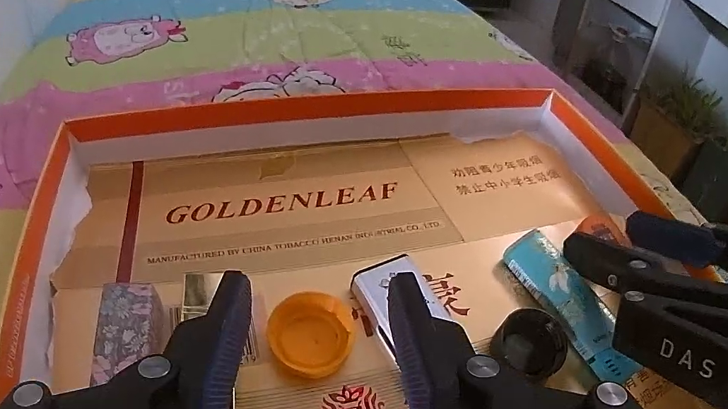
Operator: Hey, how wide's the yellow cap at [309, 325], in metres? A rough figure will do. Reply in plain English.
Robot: The yellow cap at [309, 325] measures 0.03 metres across.
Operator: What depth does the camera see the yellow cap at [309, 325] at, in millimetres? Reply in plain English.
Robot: The yellow cap at [309, 325] lies at roughly 147 millimetres from the camera.
